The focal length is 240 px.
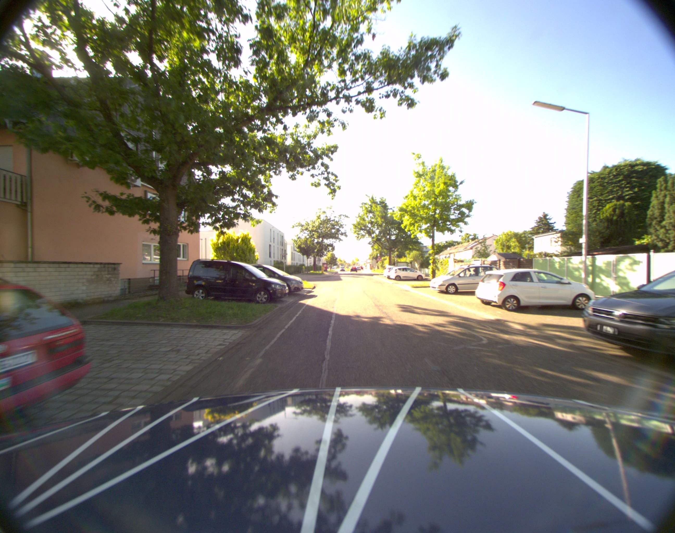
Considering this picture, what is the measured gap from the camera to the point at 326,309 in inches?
373

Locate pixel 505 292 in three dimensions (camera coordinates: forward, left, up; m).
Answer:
(8.37, -5.88, -0.82)

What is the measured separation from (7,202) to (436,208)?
21.5 m

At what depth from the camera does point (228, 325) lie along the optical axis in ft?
21.5

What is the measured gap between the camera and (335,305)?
34.1ft

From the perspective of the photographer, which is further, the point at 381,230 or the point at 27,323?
the point at 381,230

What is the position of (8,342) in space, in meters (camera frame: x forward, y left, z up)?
(2.11, 2.93, -0.65)

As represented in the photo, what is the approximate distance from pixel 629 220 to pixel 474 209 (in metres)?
7.31

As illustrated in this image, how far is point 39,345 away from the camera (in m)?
2.32

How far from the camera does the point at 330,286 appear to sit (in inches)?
781

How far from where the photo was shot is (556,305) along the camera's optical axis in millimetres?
8276

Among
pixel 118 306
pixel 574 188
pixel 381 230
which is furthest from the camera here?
pixel 381 230

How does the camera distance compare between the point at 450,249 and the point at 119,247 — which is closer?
the point at 119,247

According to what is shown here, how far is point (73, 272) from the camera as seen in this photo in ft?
25.5

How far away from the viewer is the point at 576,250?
13843mm

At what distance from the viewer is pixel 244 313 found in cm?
791

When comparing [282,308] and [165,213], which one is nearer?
[165,213]

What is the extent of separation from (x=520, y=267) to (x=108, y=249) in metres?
23.4

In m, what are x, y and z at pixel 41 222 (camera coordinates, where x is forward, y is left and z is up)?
(9.27, 11.62, 1.82)

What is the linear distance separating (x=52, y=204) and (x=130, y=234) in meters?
3.73

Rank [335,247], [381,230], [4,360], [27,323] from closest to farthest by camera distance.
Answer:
[4,360], [27,323], [381,230], [335,247]

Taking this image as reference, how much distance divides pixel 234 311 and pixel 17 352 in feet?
19.3

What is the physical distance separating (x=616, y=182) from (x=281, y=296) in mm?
22032
